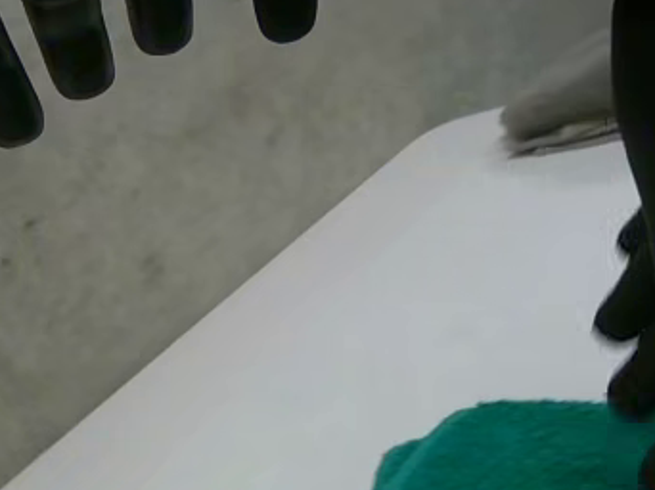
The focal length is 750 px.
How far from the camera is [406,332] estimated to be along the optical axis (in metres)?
0.50

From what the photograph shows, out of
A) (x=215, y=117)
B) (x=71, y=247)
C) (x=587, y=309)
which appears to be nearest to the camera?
(x=587, y=309)

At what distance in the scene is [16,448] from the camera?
2.028ft

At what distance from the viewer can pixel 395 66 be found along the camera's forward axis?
961 mm

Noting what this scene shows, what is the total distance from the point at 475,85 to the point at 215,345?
593 mm

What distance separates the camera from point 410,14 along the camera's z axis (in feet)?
3.23

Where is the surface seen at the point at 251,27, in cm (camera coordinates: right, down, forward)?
(-8.1, -23.0, 81.7)

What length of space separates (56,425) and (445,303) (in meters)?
0.36

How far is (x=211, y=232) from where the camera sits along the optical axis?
765 mm

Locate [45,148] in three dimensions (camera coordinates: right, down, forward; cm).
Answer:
(-24.8, -8.5, 65.9)

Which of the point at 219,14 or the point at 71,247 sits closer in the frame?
the point at 71,247

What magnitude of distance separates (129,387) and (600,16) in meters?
1.02

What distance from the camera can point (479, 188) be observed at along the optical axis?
2.227 ft

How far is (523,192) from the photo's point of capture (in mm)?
617

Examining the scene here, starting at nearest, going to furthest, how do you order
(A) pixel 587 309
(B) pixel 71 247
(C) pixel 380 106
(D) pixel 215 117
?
(A) pixel 587 309 → (B) pixel 71 247 → (D) pixel 215 117 → (C) pixel 380 106

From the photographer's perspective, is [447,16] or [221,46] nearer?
[221,46]

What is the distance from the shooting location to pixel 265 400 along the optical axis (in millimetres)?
507

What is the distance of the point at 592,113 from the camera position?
0.62m

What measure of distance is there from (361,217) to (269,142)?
0.434 ft

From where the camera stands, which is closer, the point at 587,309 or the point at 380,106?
the point at 587,309

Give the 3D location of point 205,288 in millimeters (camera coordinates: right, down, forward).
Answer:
(-123, 44, 754)

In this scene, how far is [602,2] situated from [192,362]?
100.8cm

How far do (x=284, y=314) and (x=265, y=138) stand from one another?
251mm
